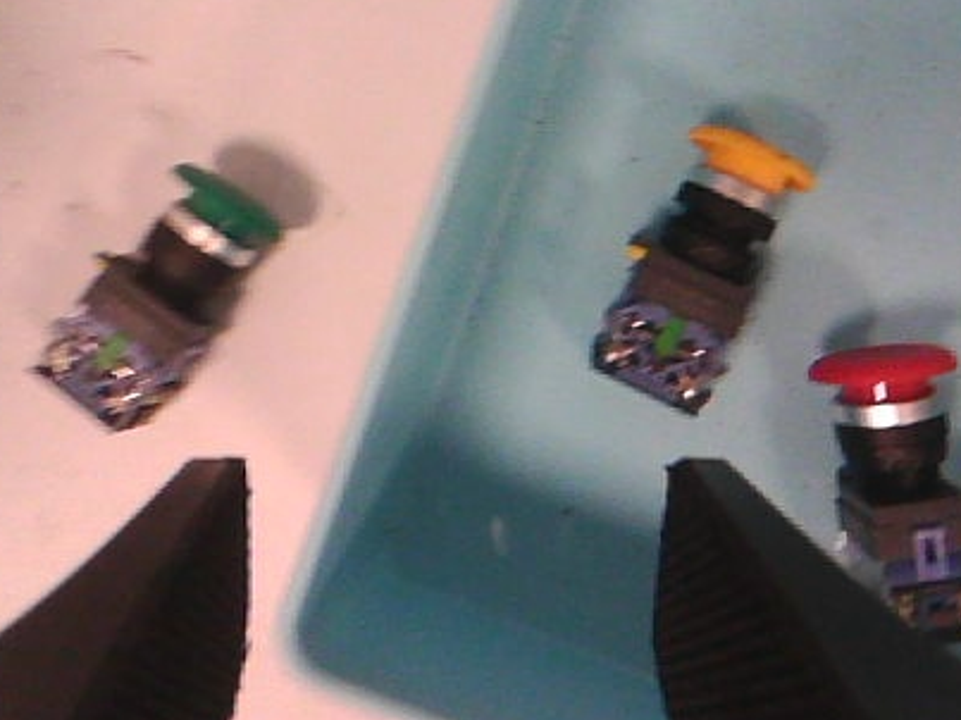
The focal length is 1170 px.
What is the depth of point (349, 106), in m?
0.37
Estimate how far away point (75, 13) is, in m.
0.38
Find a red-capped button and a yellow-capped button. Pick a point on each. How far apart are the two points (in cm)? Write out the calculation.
Red-capped button: at (881, 373), depth: about 30.6 cm
Yellow-capped button: at (733, 151), depth: about 32.3 cm
Gap in the image plane: about 6.8 cm
Depth gap = 32.3 - 30.6 = 1.7 cm
Total distance = sqrt(gap in the image plane^2 + depth gap^2) = sqrt(6.8^2 + 1.7^2) = 7.0 cm
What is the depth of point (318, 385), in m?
0.36
